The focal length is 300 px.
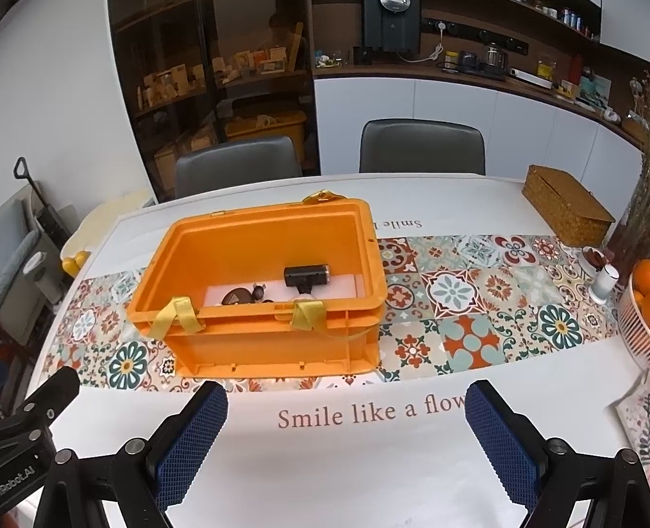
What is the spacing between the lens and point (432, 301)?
1.474 ft

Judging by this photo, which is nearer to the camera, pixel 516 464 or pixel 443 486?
pixel 516 464

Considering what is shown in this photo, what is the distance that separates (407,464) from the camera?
0.896ft

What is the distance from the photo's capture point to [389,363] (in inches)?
14.79

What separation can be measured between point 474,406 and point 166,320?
0.288m

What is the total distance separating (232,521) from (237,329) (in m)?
0.232

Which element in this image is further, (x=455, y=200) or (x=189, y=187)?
(x=189, y=187)

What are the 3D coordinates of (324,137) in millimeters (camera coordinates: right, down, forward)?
(-9, -517, 1139)

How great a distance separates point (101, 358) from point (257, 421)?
33.9 cm

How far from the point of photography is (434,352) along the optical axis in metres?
0.381

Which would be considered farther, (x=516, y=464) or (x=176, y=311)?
(x=176, y=311)

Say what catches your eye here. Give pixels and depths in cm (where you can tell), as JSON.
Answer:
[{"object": "woven box", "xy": [565, 204], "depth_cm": 50.9}, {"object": "white cup", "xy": [604, 284]}, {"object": "vase", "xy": [637, 223]}]

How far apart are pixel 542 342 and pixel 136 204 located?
1833 millimetres

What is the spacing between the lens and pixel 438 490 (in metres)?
0.243

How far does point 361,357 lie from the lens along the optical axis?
360 millimetres

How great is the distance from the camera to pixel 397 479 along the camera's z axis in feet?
0.858

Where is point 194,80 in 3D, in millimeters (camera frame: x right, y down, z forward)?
(-603, -856, 1074)

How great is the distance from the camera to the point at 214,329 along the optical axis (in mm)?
295
